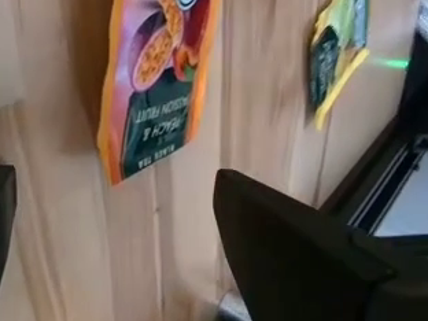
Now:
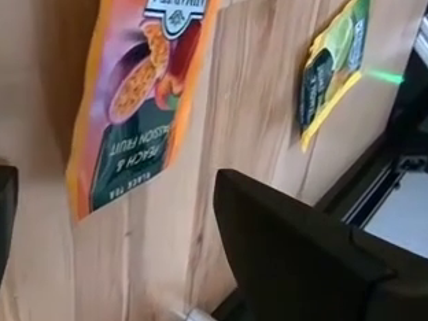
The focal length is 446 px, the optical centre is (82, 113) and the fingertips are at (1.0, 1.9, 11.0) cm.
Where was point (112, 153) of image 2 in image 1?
[138, 120]
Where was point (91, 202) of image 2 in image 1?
[122, 169]
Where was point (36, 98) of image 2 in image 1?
[64, 67]
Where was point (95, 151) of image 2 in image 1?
[122, 117]
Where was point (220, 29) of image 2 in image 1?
[227, 7]
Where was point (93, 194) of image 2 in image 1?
[124, 161]
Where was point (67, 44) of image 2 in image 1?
[90, 18]
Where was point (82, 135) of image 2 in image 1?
[110, 101]
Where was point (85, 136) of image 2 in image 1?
[113, 102]
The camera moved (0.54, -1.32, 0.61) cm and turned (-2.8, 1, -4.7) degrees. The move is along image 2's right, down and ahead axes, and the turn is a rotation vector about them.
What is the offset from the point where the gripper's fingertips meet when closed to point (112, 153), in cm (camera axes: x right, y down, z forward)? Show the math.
In image 1: (138, 120)
Lens distortion: small
With the camera's turn undone = (138, 120) rotated by (2.8, -1, 4.7) degrees = (130, 102)
Parallax in y = 102 − 153 = -51 px
Pixels from centre = 102 − 113 = -11 px
Depth = (focal length × move down − pixels from centre × move ahead) / parallax = (446 × (-1.32) − (-11) × 0.61) / (-51) = (-588.72 − (-6.71)) / (-51) = -582.01 / (-51) = 11.4 cm
Right of the camera = (x − centre x) × depth / focal length = (112 − 82) × 11.4 / 446 = 0.8 cm
Down from the camera = (y − centre y) × depth / focal length = (153 − 113) × 11.4 / 446 = 1.0 cm
From the fingertips = (right, down, depth) − fingertips = (0.8, 1.0, 11.4) − (1.0, 1.9, 11.0) = (-0.2, -0.9, 0.4) cm
Would the fingertips close on that exact spot? maybe
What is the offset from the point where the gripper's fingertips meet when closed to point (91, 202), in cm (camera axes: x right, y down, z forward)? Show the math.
In image 1: (122, 169)
Lens distortion: small
With the camera's turn undone = (122, 169) rotated by (2.8, -1, 4.7) degrees = (110, 150)
Parallax in y = 150 − 202 = -52 px
Pixels from centre = 150 − 113 = 37 px
Depth = (focal length × move down − pixels from centre × move ahead) / parallax = (446 × (-1.32) − 37 × 0.61) / (-52) = (-588.72 − 22.57) / (-52) = -611.29 / (-52) = 11.8 cm
Right of the camera = (x − centre x) × depth / focal length = (91 − 82) × 11.8 / 446 = 0.2 cm
Down from the camera = (y − centre y) × depth / focal length = (202 − 113) × 11.8 / 446 = 2.4 cm
From the fingertips = (right, down, depth) − fingertips = (0.2, 2.4, 11.8) − (1.0, 1.9, 11.0) = (-0.8, 0.5, 0.8) cm
Would the fingertips close on that exact spot? maybe
